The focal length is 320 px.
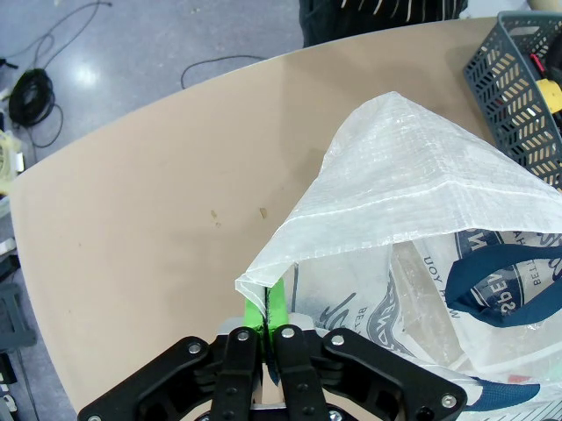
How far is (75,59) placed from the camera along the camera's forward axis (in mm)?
1386

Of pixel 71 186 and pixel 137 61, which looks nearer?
pixel 71 186

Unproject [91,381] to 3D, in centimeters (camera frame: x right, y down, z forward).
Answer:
(-26.9, 21.5, 34.2)

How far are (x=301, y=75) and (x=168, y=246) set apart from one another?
27.4 cm

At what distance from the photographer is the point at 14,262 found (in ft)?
4.258

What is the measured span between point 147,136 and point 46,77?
5.843 ft

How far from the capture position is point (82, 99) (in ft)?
4.476

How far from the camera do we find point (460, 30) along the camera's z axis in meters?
0.393

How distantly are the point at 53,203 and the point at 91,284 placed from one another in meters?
0.132

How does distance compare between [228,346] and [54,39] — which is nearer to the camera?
[228,346]

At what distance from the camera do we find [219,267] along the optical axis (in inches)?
14.19

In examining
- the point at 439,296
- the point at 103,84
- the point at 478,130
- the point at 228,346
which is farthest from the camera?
the point at 103,84

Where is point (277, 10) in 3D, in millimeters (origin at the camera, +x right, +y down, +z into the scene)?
(-48, -1140, 1406)

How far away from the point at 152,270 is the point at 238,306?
11.4cm

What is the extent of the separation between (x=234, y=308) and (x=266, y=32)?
1.491 m

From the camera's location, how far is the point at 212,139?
373mm

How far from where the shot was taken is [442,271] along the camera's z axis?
33.0 centimetres

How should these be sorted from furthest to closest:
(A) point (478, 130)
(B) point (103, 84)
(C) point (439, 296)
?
(B) point (103, 84)
(A) point (478, 130)
(C) point (439, 296)

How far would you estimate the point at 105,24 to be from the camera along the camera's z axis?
1404mm

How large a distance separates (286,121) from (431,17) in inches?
13.29

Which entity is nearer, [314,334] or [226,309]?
[314,334]

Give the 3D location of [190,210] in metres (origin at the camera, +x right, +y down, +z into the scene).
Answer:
(-0.115, -0.019, 0.366)

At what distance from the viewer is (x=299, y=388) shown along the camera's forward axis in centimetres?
8.2
